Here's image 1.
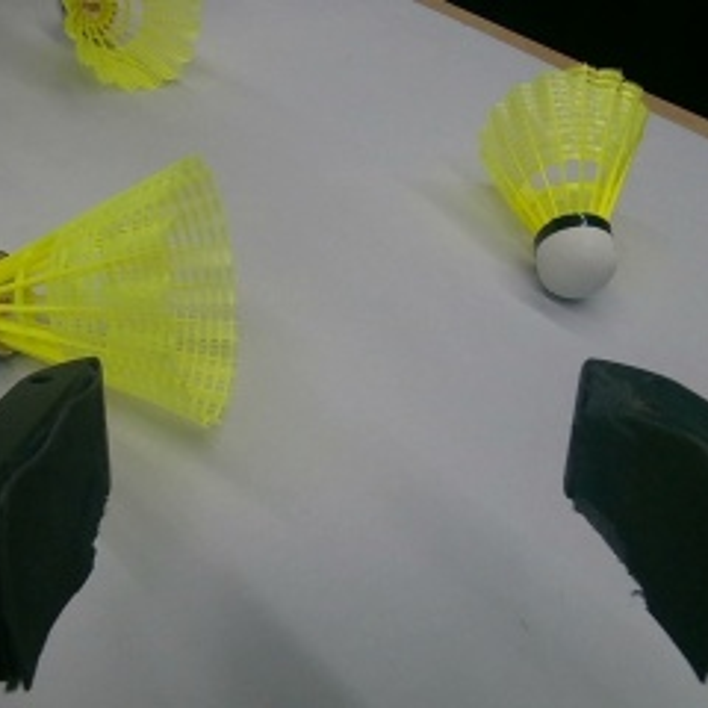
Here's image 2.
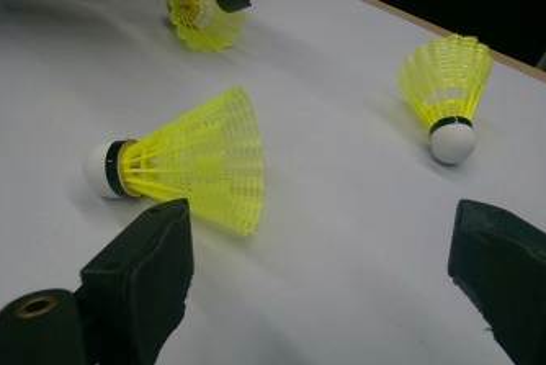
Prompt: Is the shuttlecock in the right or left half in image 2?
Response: right

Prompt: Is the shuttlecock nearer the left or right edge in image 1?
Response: right

